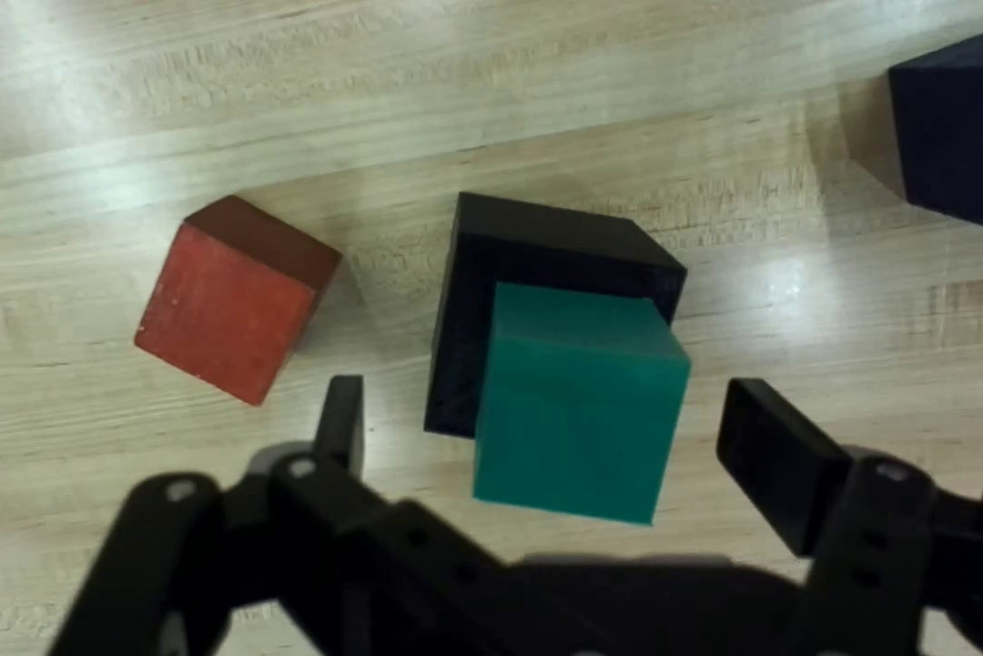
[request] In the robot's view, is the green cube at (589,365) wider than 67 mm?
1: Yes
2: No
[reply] 2: No
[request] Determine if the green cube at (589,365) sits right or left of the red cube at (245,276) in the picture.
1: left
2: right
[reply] 2: right
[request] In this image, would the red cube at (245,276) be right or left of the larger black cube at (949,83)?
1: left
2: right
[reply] 1: left
